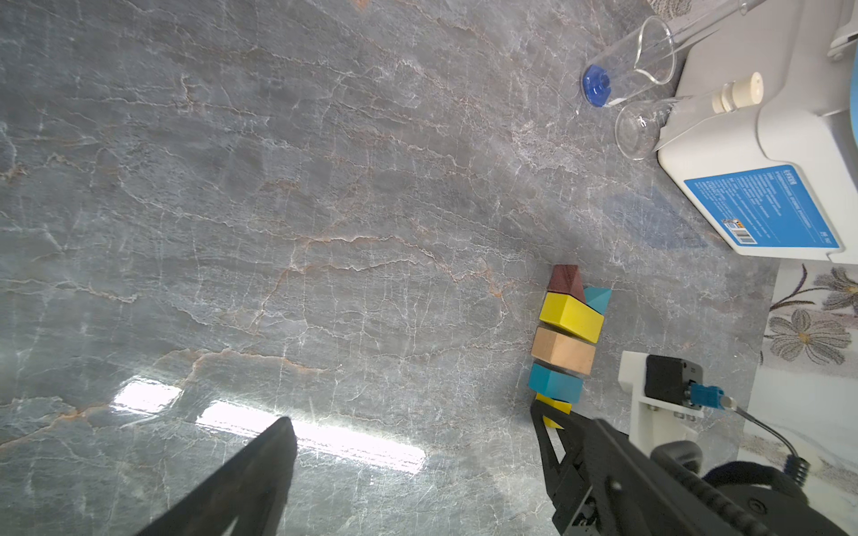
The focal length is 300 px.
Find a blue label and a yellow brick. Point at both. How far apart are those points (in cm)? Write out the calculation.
Blue label: at (761, 205), depth ~ 38.1 cm
Yellow brick: at (564, 313), depth ~ 29.5 cm
Offset across the image ~ 31.1 cm
Depth offset = 38.1 - 29.5 = 8.6 cm
Total distance = sqrt(offset across the image**2 + depth offset**2) = sqrt(31.1**2 + 8.6**2) = 32.3 cm
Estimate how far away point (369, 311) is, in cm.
24.1
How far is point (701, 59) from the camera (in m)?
0.40
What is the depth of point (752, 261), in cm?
54.1
